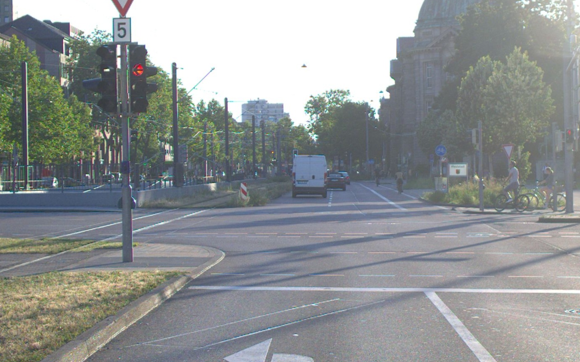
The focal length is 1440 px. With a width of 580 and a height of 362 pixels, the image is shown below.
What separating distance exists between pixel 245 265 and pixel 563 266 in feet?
16.6

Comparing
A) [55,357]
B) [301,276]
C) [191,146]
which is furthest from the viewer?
[191,146]

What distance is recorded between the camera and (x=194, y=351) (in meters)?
11.8

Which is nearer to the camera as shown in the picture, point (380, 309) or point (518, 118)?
point (380, 309)

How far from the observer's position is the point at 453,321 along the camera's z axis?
1446 cm

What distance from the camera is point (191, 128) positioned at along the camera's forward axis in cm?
7577

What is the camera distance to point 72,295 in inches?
639

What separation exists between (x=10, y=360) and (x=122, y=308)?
3746 millimetres

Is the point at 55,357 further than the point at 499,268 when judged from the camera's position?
No

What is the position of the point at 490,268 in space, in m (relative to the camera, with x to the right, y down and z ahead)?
(3.04, 1.33, 21.83)

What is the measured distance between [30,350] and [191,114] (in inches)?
2550

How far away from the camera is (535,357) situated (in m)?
11.5

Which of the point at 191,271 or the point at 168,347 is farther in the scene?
the point at 191,271

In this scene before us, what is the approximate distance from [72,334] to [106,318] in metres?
1.30

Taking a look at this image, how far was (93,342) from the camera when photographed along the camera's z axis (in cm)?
1145

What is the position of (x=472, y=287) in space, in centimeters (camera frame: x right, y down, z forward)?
(235, 137, 1857)

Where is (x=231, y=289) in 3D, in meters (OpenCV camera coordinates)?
(-0.72, 1.35, 17.99)

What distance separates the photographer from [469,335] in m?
13.1

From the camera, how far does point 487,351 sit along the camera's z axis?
11.9 meters

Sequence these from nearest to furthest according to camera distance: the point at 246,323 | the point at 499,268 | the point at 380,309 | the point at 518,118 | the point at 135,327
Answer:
the point at 135,327
the point at 246,323
the point at 380,309
the point at 499,268
the point at 518,118

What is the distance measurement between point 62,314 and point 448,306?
4.44 meters

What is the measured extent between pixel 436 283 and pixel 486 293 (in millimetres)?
1471

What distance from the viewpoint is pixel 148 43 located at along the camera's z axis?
2291cm
